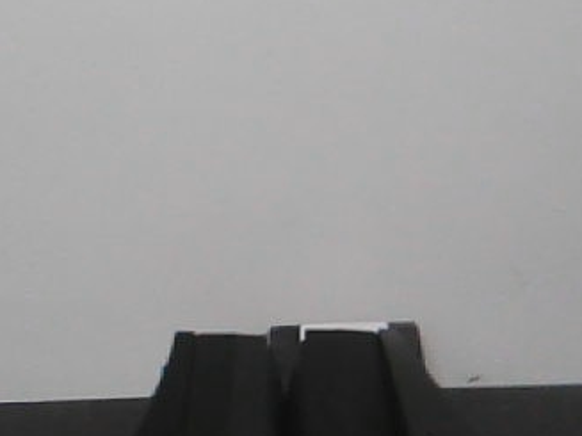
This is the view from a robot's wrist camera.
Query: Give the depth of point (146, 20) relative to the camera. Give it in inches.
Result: about 32.4 inches
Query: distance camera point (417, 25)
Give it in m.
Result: about 0.825 metres
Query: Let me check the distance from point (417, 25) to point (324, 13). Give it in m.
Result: about 0.088 metres
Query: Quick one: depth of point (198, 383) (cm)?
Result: about 10.3 centimetres
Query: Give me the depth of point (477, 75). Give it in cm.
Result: about 83.3 centimetres
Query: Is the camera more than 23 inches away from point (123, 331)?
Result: yes
